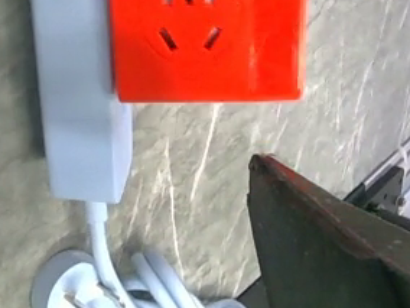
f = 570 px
Q: Between the strip at pixel <71, 36> and pixel <33, 293>, how far is it? Answer in a sentence.
A: The strip at pixel <71, 36> lies at a distance from pixel <33, 293> of about 12.7 centimetres.
Q: What's the camera depth reading for the strip at pixel <71, 36>? Answer in a sentence.
A: The distance between the lens and the strip at pixel <71, 36> is 17.8 centimetres.
Q: How much is the distance from pixel <332, 248> to pixel <248, 35>? Answer in a sentence.
A: The distance separating pixel <332, 248> and pixel <248, 35> is roughly 9.0 centimetres.
Q: Determine the distance from pixel <179, 146> to pixel <372, 58>. Answer in a sentence.
A: From pixel <179, 146> to pixel <372, 58> it is 26.0 centimetres.
Q: Distance of the red cube at pixel <207, 3> from camera < 9 centimetres?
A: No
